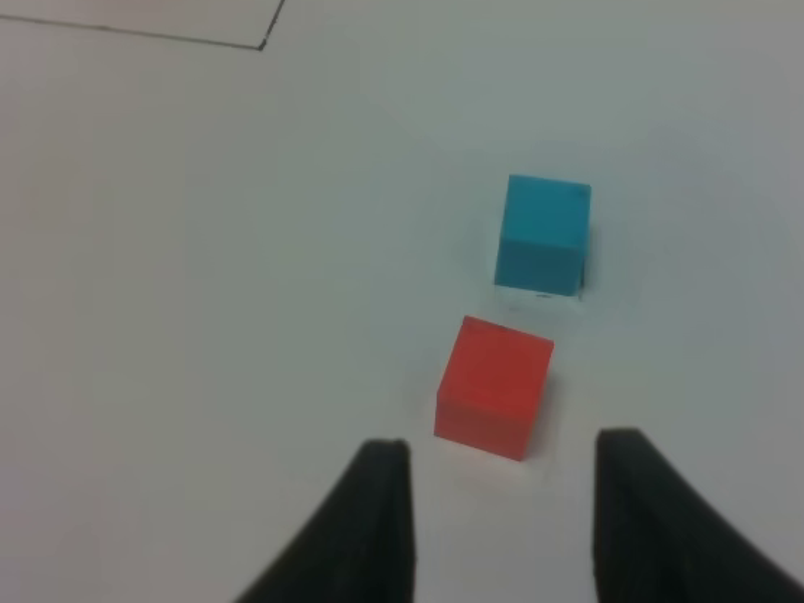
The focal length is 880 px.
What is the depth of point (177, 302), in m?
0.416
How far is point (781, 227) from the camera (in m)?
0.478
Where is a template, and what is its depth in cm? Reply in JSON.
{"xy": [203, 3], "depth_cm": 55.2}
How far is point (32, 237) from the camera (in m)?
0.432
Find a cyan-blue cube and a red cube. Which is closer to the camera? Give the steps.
Cyan-blue cube: at (541, 233), depth ~ 41.0 cm
Red cube: at (493, 386), depth ~ 36.3 cm
Depths: 36.3 < 41.0
Closer: red cube
